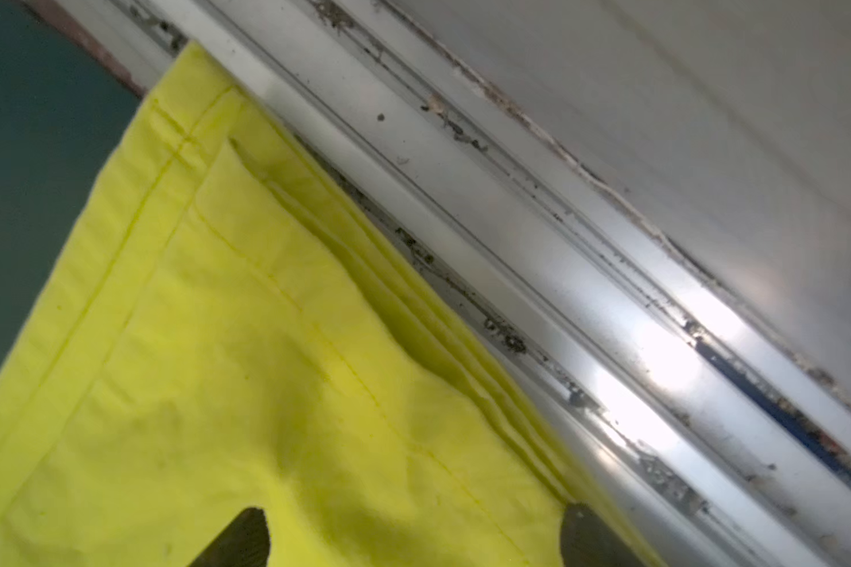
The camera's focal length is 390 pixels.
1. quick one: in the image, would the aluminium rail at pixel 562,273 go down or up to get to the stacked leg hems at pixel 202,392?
Down.
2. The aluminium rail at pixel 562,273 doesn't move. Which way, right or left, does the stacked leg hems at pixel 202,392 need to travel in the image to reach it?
Right.
